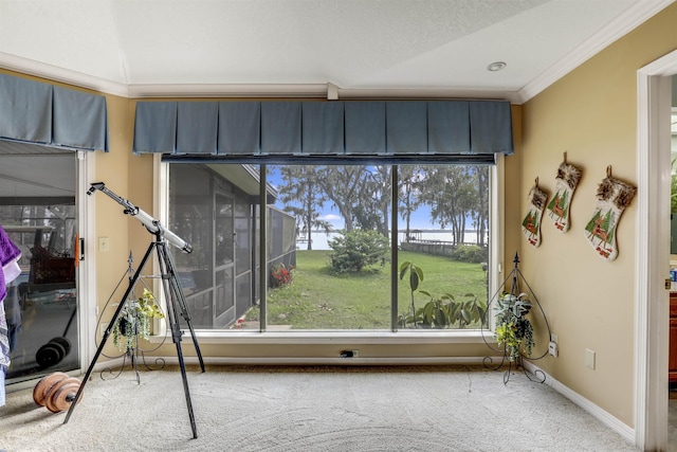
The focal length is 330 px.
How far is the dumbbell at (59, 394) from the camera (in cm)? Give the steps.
Opposite edges: (66, 373), (49, 410)
True span ~ 26.9 cm
Apparent span = sqrt((66 - 49)**2 + (410 - 373)**2) = 41 px
Depth = focal length * true span / apparent span = 330 * 26.9 / 41 = 216.5 cm
